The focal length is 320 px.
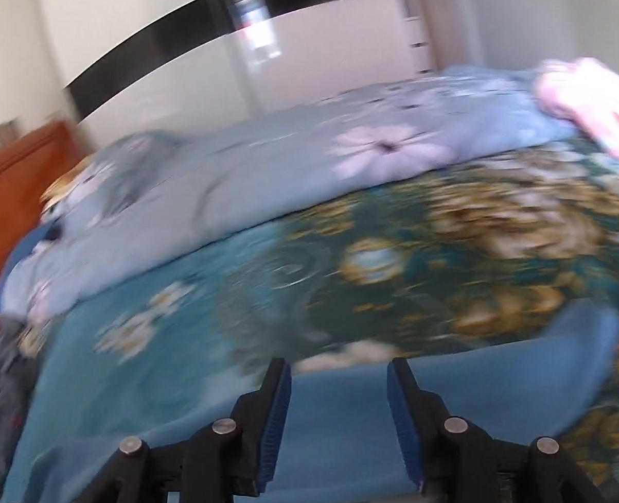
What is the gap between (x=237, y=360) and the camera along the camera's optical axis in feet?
1.019

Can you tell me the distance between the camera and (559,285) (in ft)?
0.762

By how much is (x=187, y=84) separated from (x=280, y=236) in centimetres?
154.6

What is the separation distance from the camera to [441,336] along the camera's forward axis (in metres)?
0.246

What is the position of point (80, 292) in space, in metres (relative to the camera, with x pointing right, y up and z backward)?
(-0.547, -0.079, -0.603)

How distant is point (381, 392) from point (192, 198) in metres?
0.559

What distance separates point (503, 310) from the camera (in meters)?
0.240

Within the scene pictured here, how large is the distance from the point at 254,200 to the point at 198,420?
38.6 cm

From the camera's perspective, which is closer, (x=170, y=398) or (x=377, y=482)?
(x=377, y=482)

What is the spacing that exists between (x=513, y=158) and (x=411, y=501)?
1.761 feet

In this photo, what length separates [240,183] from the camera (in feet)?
1.949

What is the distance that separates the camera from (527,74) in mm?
606

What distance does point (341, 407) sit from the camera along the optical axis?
18.9 centimetres

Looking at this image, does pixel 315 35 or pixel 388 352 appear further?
pixel 315 35

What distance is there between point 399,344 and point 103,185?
1167 mm

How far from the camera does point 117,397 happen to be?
1.077ft

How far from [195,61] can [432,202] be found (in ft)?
5.448

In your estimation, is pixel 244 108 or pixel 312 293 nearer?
pixel 312 293

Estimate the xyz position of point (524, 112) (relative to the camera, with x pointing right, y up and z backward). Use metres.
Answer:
(0.393, 0.278, -0.455)

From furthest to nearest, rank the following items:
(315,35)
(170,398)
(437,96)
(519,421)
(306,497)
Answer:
(315,35), (437,96), (170,398), (306,497), (519,421)

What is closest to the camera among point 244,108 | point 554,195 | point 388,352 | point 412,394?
point 412,394

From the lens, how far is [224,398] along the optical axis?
0.275 m

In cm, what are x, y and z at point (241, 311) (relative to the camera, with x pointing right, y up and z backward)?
(-8.4, -7.2, -37.5)
